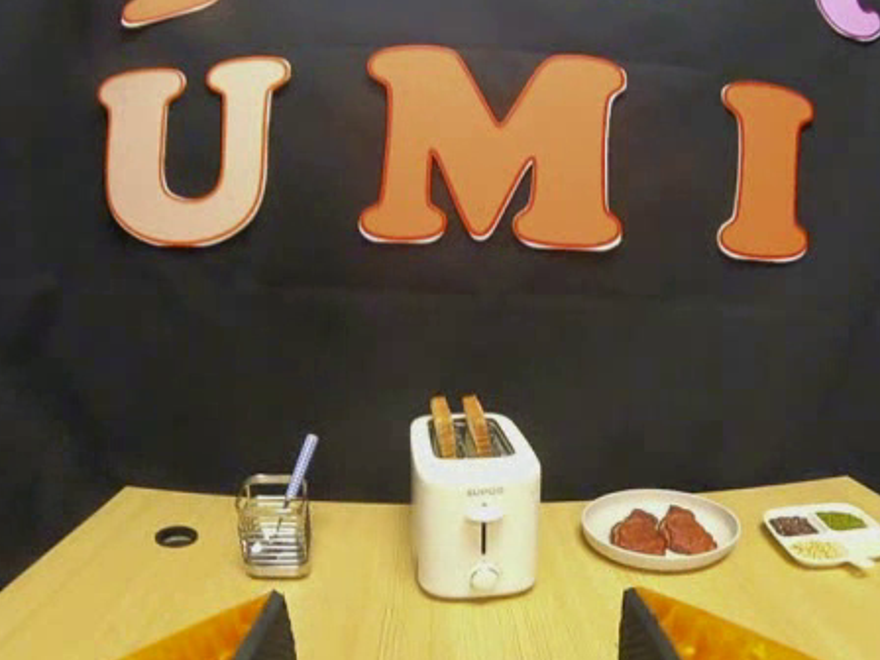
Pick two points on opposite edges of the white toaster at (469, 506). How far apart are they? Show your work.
Physical size ≈ 11.8 cm
Endpoints: (411, 508), (539, 504)
Size in the image = √((539 − 411)² + (508 − 504)²) = 128 px
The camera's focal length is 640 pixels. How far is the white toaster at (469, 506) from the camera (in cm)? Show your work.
Distance = focal length × physical size ÷ size in the image = 640 × 11.8 ÷ 128 = 59.0 cm
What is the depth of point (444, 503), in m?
0.563
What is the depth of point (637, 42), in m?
0.821
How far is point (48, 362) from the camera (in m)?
0.829
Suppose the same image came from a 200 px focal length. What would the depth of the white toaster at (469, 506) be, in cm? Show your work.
Distance = focal length × physical size ÷ size in the image = 200 × 11.8 ÷ 128 = 18.4 cm
